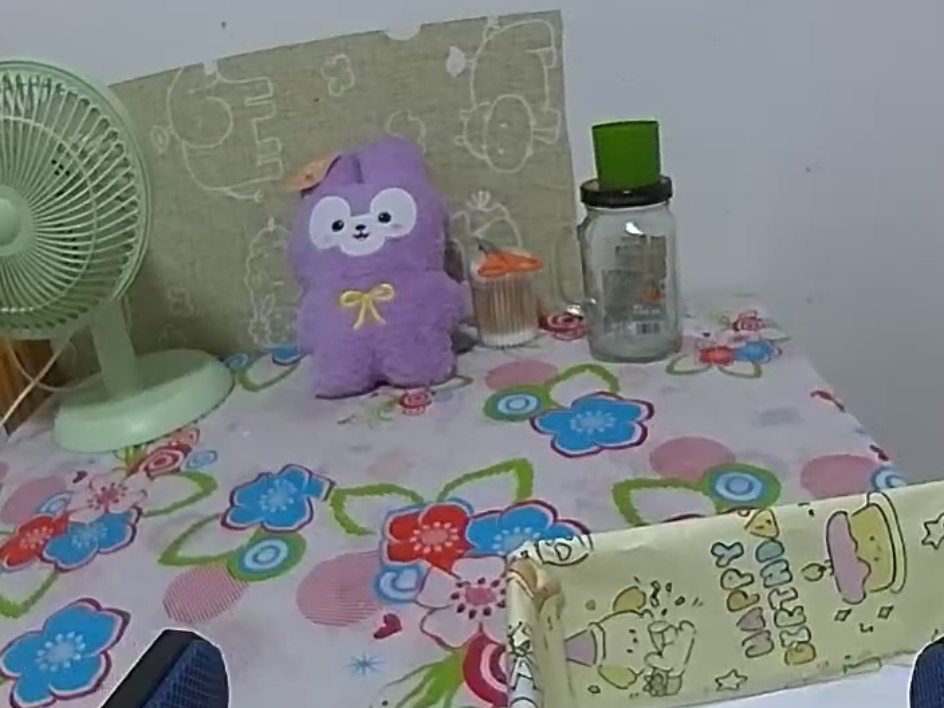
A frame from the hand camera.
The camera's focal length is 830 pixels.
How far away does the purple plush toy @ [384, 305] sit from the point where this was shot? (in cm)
63.5 centimetres
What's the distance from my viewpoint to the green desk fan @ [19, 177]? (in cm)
46.7 centimetres
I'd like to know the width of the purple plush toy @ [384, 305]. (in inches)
4.9 inches
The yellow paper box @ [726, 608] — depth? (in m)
0.294 metres
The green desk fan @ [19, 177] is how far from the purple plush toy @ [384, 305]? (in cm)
30.1 centimetres
